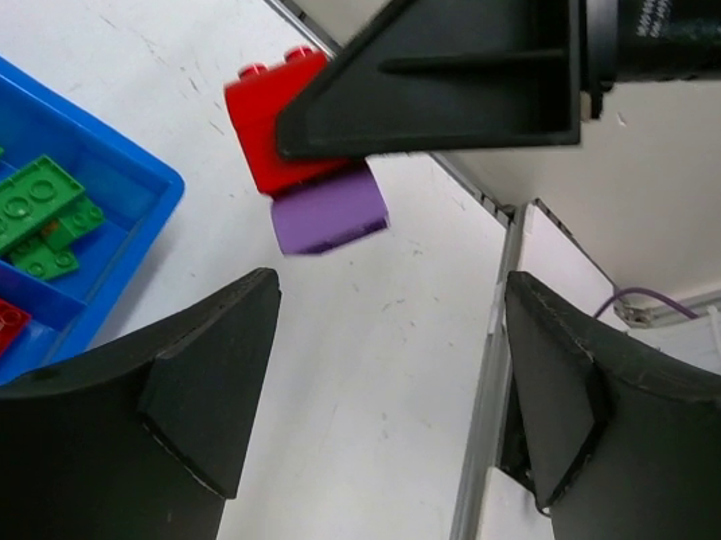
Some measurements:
Q: If you set aside whichever of the purple lego at pixel (318, 218) and the red lego at pixel (10, 328) is farther from the camera, is the red lego at pixel (10, 328) what remains?
1: no
2: yes
A: 1
Q: If the purple lego at pixel (318, 218) were shoved straight toward the red lego at pixel (10, 328), which way would it slide in the camera's view, right or left?
1: right
2: left
A: 2
Q: With the camera's leftward direction counted as positive, is the sideways correction the gripper needs to line up with the red lego at pixel (10, 328) negative or positive?
1: positive
2: negative
A: 1
